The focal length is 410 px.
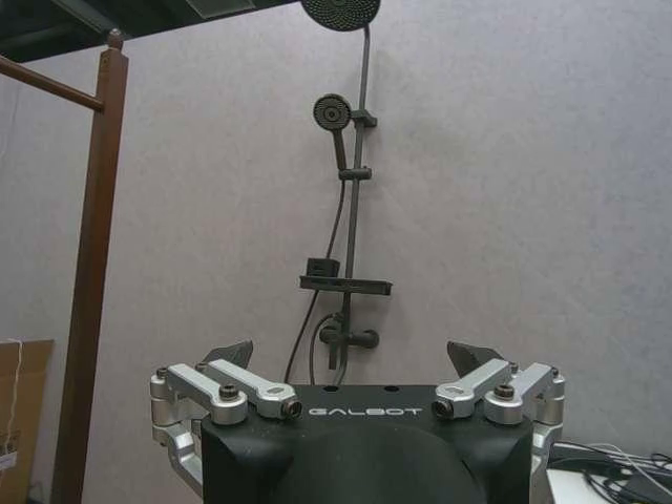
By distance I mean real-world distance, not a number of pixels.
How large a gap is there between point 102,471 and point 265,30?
6.297ft

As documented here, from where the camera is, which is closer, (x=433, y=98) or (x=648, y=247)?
(x=648, y=247)

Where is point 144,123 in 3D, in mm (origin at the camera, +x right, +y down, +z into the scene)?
(-833, -588, 1821)

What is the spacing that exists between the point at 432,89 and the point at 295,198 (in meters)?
0.592

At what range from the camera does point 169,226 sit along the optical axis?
1700 millimetres

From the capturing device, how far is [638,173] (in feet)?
3.653

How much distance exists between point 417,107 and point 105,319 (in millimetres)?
1526

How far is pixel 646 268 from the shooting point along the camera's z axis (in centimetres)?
108.5

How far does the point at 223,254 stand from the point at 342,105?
0.734m

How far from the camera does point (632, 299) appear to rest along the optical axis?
1089mm

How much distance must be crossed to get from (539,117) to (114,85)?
44.31 inches

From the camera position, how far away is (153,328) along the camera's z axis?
1672 millimetres

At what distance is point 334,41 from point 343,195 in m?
0.596

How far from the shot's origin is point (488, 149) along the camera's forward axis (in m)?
1.265

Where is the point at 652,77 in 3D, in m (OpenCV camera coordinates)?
(0.882, -0.491, 1.125)

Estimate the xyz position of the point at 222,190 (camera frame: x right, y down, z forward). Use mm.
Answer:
(-431, -255, 1621)

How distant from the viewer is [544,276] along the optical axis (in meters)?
1.172

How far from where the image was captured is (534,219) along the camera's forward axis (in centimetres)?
119.7

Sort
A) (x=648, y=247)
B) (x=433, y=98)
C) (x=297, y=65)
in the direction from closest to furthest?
(x=648, y=247)
(x=433, y=98)
(x=297, y=65)

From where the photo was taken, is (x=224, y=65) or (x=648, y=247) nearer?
(x=648, y=247)

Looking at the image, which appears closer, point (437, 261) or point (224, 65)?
point (437, 261)

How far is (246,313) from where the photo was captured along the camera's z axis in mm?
1520

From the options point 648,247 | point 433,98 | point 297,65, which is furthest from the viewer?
point 297,65
